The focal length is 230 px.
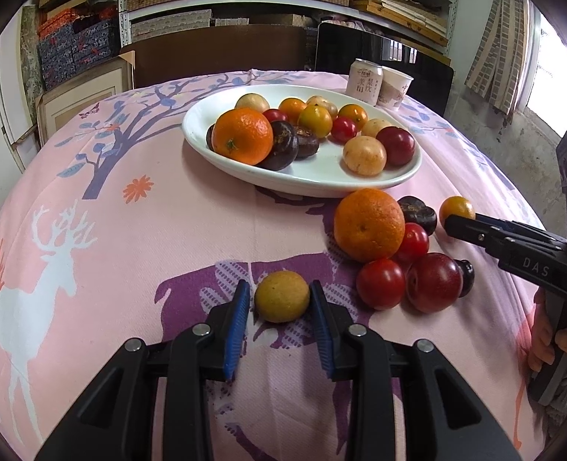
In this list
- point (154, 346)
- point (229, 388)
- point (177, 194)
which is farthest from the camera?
point (177, 194)

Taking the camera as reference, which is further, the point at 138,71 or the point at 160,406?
the point at 138,71

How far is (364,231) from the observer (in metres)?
0.124

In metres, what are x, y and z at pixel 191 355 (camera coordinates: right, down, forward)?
(-0.030, 0.040, 0.062)

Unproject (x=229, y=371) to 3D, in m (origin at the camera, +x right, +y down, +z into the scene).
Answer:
(-0.017, 0.046, 0.063)

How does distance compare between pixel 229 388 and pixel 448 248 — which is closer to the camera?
pixel 229 388

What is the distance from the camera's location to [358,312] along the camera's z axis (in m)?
0.126

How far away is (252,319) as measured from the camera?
0.118 meters

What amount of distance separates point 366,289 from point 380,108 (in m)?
0.404

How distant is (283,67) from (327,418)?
1.204m

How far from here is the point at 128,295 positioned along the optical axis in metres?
0.115

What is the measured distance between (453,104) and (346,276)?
171.5 cm

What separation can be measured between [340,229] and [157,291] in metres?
0.118

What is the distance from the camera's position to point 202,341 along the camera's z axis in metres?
0.070

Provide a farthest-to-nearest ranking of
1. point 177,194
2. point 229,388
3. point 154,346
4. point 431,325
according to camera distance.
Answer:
1. point 177,194
2. point 431,325
3. point 229,388
4. point 154,346

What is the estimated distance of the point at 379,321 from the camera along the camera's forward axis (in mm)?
122

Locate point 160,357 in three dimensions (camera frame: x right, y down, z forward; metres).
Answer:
(-0.043, 0.045, 0.063)

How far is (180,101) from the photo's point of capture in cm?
30.6

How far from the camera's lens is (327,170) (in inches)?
7.72

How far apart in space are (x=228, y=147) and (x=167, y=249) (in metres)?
0.080

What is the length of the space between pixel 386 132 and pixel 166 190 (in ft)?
0.683

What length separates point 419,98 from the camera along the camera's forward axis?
3.375 feet

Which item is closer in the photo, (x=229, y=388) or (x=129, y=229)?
(x=229, y=388)
